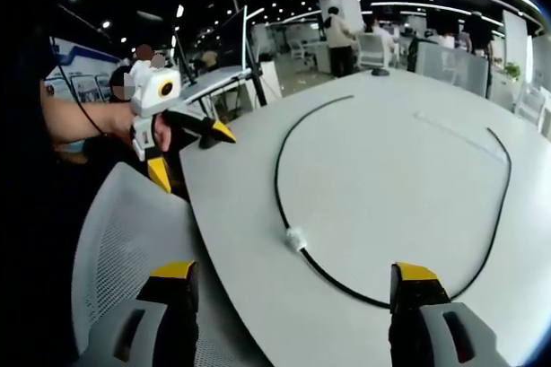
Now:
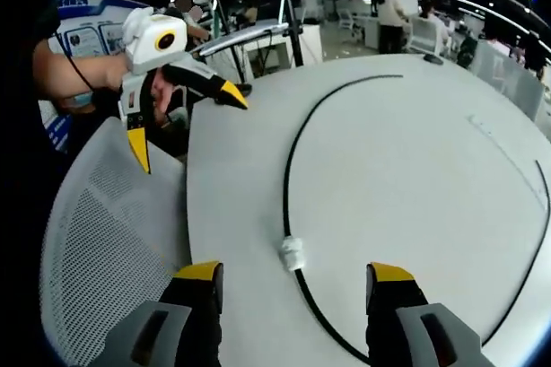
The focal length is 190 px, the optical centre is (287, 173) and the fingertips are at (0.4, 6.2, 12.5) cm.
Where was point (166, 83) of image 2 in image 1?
[165, 126]
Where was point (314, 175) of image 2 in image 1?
[297, 185]
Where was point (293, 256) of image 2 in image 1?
[296, 240]
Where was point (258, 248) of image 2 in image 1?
[268, 243]
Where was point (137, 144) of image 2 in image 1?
[159, 170]
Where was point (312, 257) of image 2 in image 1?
[310, 238]
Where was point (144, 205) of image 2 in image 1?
[159, 244]
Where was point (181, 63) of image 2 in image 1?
[177, 108]
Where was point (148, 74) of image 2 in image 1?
[153, 118]
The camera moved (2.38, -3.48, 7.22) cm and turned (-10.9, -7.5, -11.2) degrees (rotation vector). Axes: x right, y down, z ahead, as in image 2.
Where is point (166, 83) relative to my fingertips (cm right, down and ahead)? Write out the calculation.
In image 1: (165, 126)
Lens distortion: too large to triangulate
Depth by eye ~ 20.0 cm
Right of the camera ~ -16.7 cm
Down from the camera ~ -12.5 cm
Offset = (right, down, depth) - fingertips = (-16.7, -12.5, 20.0) - (0.4, 6.2, 12.5) = (-17.1, -18.7, 7.5) cm
Is that point where the fingertips would close? no
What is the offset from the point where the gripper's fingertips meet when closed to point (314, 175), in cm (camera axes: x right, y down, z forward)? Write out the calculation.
In image 1: (297, 185)
Lens distortion: small
Corrected for the turn = (297, 185) rotated by (10.9, 7.5, 11.2) degrees = (323, 153)
Disparity in y = 153 - 175 = -22 px
Pixels from centre = 153 - 173 = -20 px
Depth = (focal length * move down - pixels from centre * move ahead) / disparity = (190 * (-3.48) - (-20) * 7.22) / (-22) = (-661.2 - (-144.4)) / (-22) = -516.8 / (-22) = 23.5 cm
Right of the camera = (x - centre x) * depth / focal length = (314 - 287) * 23.5 / 190 = 3.3 cm
Down from the camera = (y - centre y) * depth / focal length = (175 - 173) * 23.5 / 190 = 0.2 cm
Offset = (right, down, depth) - fingertips = (3.3, 0.2, 23.5) - (0.4, 6.2, 12.5) = (2.9, -6.0, 11.0) cm
Is that point where the fingertips would close? no
